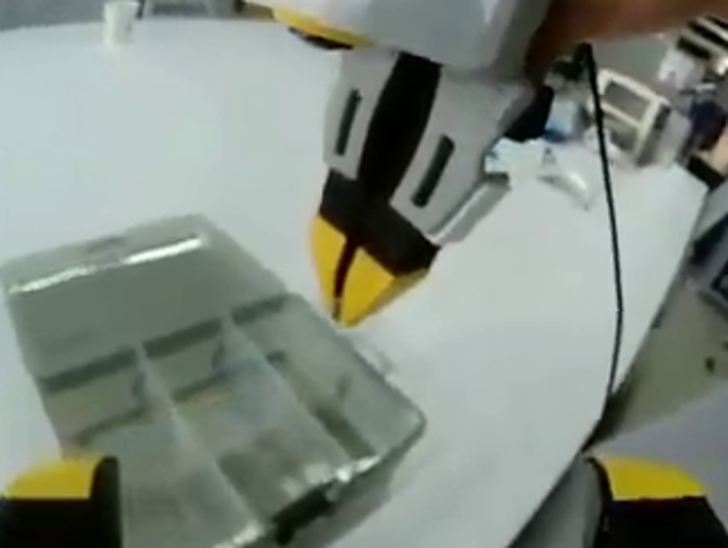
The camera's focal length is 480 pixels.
Looking through the camera, the surface at column 526, row 219 is about 59.1 centimeters away.
The photo places the surface at column 542, row 280 at a depth of 48.1 centimeters.
Measured point to point, the surface at column 526, row 219 and the surface at column 10, row 154 are 61.5 centimeters apart.
The photo places the surface at column 197, row 125 at a depth of 54.4 centimeters.
The surface at column 197, row 125 and the surface at column 542, row 280 are 43.9 centimeters apart.
The depth of the surface at column 476, row 472 is 27.7 centimeters.
Relative to the camera, the surface at column 309, row 181 sits at a depth of 50.5 centimeters.
The scene depth at the surface at column 10, row 154 is 39.0 centimeters.
